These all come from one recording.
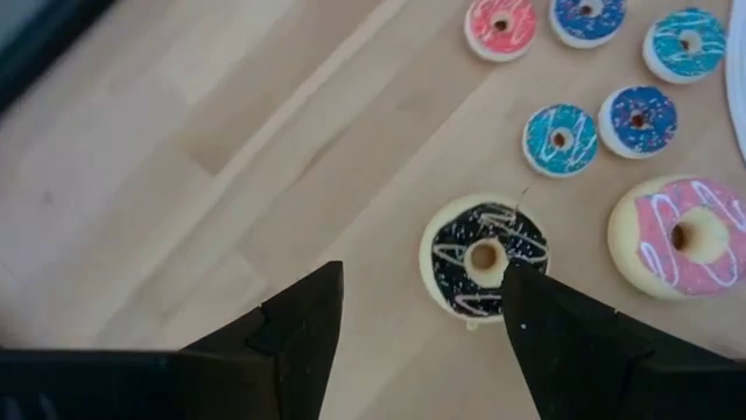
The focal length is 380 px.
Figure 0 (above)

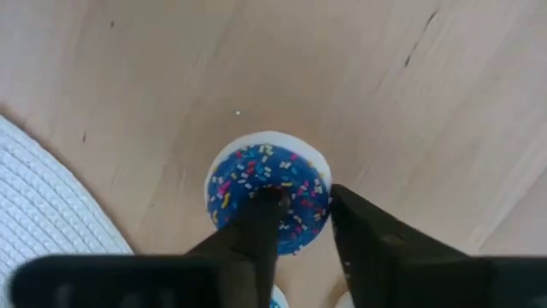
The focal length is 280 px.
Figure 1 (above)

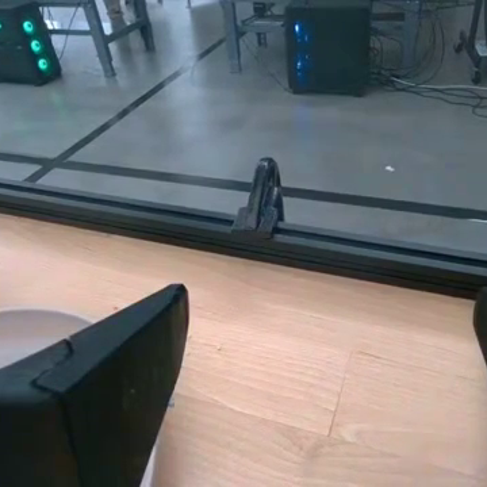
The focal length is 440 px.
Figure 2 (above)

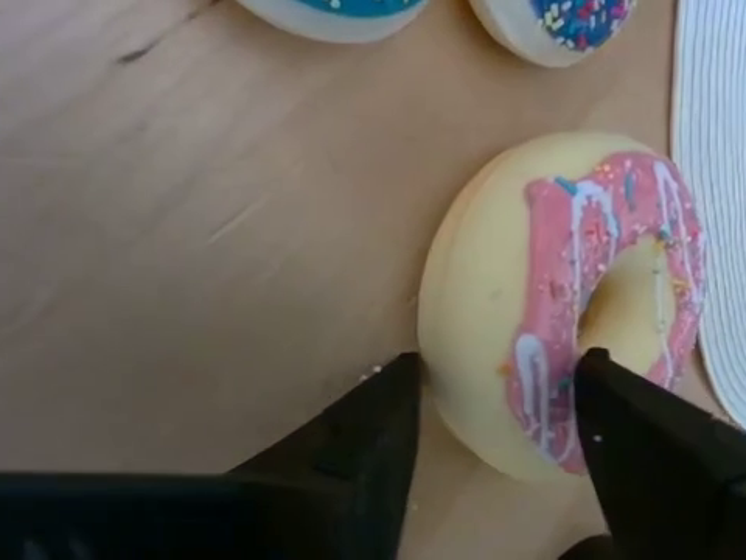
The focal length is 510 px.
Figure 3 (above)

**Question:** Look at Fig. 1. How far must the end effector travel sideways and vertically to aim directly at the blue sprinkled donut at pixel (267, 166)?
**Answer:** 1.2 cm to the left / 2.0 cm up

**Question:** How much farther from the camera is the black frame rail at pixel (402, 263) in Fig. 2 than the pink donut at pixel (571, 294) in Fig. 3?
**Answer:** 16.6 cm

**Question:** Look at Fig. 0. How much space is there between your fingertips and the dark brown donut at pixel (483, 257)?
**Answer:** around 14.6 cm

